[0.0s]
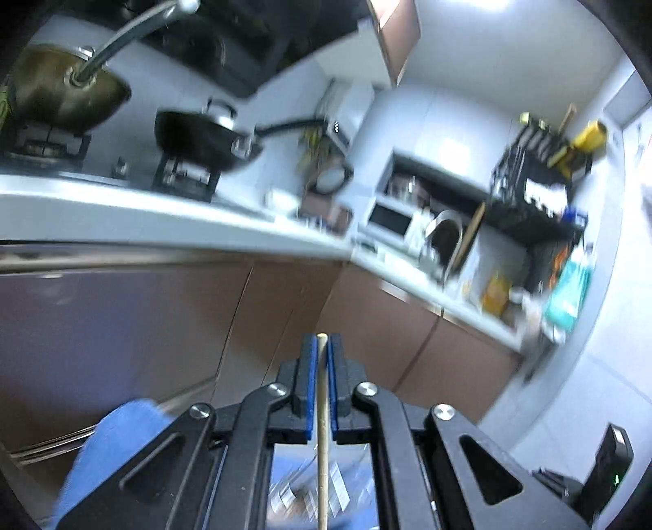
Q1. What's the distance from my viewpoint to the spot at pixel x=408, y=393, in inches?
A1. 36.8 in

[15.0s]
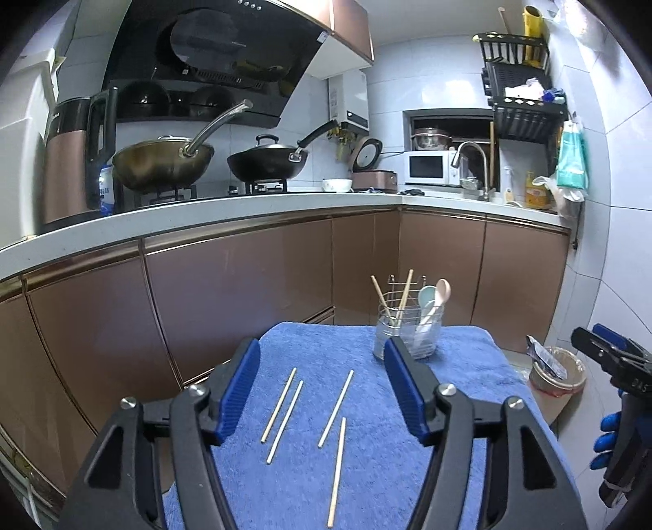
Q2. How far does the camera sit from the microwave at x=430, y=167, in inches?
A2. 59.0 in

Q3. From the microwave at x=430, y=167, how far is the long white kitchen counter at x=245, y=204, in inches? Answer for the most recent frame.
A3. 57.6 in

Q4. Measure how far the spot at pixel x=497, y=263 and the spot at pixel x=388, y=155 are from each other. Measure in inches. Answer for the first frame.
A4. 38.2 in

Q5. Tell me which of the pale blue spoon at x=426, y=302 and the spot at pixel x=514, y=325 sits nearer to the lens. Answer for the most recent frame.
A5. the pale blue spoon at x=426, y=302

